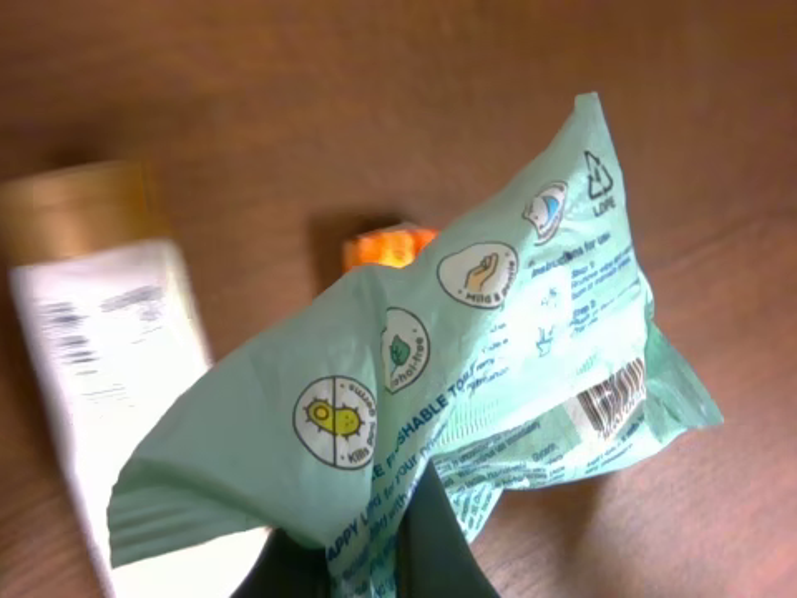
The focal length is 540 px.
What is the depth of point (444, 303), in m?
0.079
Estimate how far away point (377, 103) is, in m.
0.254
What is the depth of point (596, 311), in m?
0.095
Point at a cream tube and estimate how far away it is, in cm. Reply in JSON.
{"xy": [103, 298], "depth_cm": 16.9}
